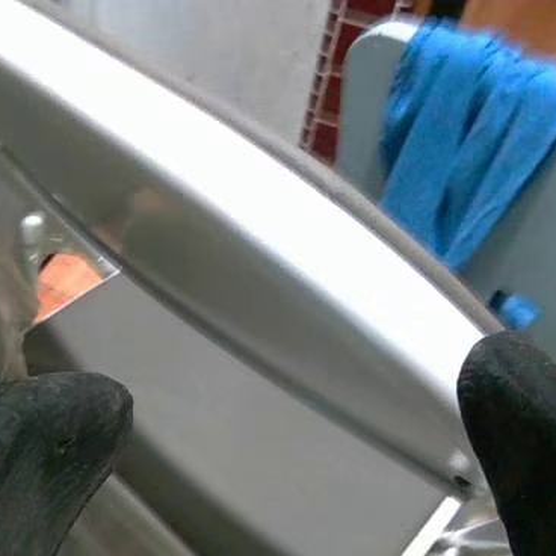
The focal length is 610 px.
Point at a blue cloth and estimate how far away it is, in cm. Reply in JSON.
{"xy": [478, 112], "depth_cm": 42.3}
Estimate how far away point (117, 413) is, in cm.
9.8
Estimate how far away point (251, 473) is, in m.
0.445
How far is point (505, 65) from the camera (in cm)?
40.6
